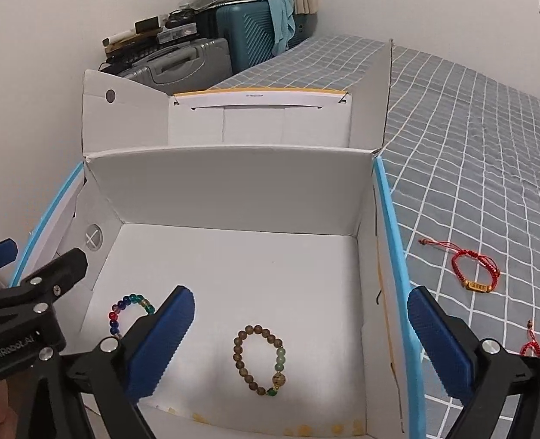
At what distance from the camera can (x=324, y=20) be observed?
3.169 feet

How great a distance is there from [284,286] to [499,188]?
433mm

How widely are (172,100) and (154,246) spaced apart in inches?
12.01

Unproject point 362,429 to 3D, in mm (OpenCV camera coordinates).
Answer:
(73, 185, 167)

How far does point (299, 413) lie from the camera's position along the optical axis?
0.611ft

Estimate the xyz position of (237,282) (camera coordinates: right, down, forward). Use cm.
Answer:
(-3.6, 6.8, 28.1)

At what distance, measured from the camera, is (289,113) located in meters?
0.44

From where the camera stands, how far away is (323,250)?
29.8 cm

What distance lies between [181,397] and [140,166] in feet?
0.79

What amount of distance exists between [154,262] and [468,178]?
1.706 ft

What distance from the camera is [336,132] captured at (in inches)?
17.03

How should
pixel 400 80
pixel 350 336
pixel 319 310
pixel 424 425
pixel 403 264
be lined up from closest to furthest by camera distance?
pixel 424 425, pixel 403 264, pixel 350 336, pixel 319 310, pixel 400 80

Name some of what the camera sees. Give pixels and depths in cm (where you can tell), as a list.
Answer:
- grey checked bedspread (511, 176): 37.2 cm
- box (228, 190): 27.9 cm
- brown bead bracelet (260, 359)
- multicoloured bracelet (129, 311)

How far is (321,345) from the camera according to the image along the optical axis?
22.7 centimetres

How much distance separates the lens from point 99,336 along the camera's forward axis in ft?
0.80

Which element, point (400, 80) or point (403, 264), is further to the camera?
point (400, 80)

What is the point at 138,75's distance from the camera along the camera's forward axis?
59.0 cm

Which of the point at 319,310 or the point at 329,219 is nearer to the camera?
the point at 319,310
